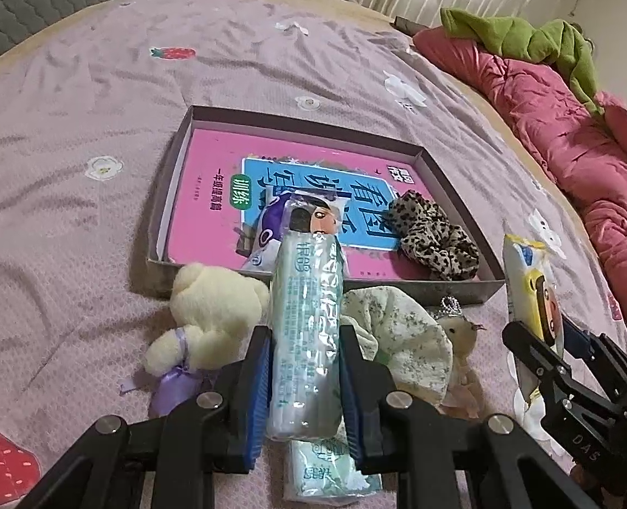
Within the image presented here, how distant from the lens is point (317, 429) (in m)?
0.095

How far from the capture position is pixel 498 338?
282 mm

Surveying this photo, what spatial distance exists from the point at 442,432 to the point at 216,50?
1.960 ft

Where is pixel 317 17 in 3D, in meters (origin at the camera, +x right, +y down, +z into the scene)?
(0.015, -0.687, 0.804)

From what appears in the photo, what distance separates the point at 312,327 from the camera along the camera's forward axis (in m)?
0.107

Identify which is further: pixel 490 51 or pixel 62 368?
pixel 490 51

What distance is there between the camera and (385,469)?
0.213 feet

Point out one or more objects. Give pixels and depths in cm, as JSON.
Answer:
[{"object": "pink book", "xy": [210, 173], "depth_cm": 30.3}, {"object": "leopard scrunchie", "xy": [433, 233], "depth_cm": 30.3}, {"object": "pale green tissue pack", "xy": [306, 332], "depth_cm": 10.6}, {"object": "floral cloth", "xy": [405, 337], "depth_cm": 18.7}, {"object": "bed", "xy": [35, 205], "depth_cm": 21.3}, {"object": "cream bear", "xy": [205, 321], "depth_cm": 17.5}]

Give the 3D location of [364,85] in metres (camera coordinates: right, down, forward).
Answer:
(0.094, -0.305, 0.552)

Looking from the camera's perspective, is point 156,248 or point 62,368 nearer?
point 62,368

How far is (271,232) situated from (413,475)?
208 millimetres

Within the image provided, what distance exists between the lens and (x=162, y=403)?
0.513 feet

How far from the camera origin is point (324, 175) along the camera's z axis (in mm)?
354

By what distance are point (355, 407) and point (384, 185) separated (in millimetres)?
330

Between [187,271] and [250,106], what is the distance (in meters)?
0.306

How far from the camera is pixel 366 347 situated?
18.9cm

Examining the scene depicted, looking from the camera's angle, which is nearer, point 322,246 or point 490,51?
point 322,246

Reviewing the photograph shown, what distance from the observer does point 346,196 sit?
331 millimetres
